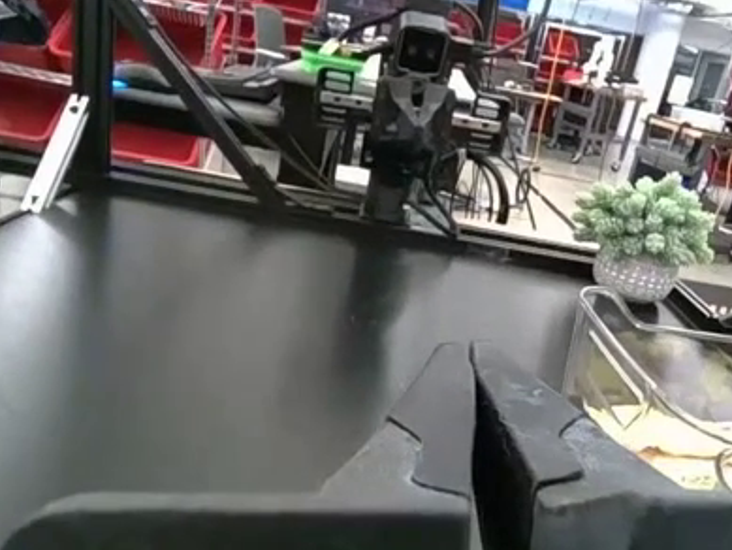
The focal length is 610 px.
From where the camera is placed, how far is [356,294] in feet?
1.92

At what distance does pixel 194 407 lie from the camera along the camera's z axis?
381 mm

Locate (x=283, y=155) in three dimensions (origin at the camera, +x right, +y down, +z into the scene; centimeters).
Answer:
(-14.1, -20.7, 106.7)

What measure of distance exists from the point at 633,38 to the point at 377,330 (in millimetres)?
5299

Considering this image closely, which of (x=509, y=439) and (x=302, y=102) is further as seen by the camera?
(x=302, y=102)

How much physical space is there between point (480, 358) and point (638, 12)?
19.139ft

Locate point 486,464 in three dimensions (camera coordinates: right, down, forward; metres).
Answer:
(0.016, 0.026, 0.082)

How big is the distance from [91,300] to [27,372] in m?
0.11

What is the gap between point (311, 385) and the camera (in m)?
0.43

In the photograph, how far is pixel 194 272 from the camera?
0.57 meters

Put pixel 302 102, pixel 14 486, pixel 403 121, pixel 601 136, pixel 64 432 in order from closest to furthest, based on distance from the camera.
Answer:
pixel 14 486
pixel 64 432
pixel 403 121
pixel 302 102
pixel 601 136

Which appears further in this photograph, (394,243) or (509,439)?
(394,243)

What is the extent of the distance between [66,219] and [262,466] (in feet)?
1.39

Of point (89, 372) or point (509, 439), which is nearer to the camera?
point (509, 439)

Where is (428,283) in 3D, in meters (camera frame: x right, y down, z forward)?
(0.067, 0.009, 0.645)

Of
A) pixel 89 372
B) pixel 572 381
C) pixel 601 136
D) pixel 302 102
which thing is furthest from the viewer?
pixel 601 136

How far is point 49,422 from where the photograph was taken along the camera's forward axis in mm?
347

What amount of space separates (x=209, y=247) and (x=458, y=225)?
13.19 inches

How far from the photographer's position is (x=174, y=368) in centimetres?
41.6

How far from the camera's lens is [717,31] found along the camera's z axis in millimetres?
4946

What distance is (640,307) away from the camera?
2.273 feet

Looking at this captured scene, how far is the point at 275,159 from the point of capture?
1.10 meters

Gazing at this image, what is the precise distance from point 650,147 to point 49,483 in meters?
5.05
